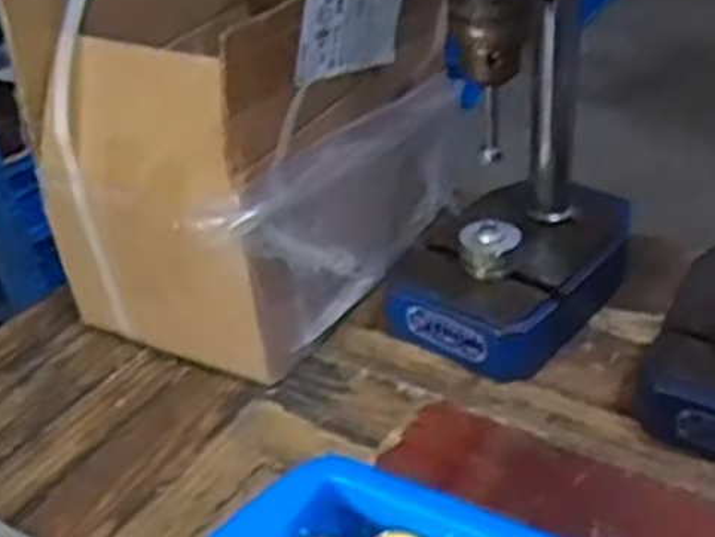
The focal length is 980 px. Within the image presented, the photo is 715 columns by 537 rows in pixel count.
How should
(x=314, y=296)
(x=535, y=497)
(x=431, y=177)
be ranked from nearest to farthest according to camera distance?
(x=535, y=497), (x=314, y=296), (x=431, y=177)

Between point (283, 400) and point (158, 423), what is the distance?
80 millimetres

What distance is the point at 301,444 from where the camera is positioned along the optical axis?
61.9 centimetres

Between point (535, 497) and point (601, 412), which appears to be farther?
point (601, 412)

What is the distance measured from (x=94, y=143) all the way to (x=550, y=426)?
0.34 meters

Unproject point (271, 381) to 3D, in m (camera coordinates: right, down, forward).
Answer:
(-0.057, 0.076, 0.661)

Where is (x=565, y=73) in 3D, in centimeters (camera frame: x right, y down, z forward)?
(14.1, -13.2, 66.2)

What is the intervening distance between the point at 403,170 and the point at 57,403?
298mm

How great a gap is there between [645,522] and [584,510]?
0.03 m

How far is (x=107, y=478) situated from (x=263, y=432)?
0.10 m

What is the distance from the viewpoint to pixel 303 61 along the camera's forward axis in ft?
1.97

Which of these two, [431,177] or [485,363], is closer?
[485,363]

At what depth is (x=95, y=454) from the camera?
62.5cm

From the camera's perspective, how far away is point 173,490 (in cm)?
60.5

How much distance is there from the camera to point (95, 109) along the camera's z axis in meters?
0.62

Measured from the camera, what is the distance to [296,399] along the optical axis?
2.138ft

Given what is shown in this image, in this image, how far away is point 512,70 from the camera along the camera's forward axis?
592 mm

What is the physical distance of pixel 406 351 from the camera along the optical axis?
689mm

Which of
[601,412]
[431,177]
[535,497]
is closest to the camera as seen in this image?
[535,497]

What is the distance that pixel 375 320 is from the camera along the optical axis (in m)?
0.72

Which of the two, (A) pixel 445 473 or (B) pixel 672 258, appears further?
(B) pixel 672 258

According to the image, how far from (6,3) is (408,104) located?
0.28 m

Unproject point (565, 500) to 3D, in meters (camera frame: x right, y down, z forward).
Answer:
(0.117, 0.131, 0.542)
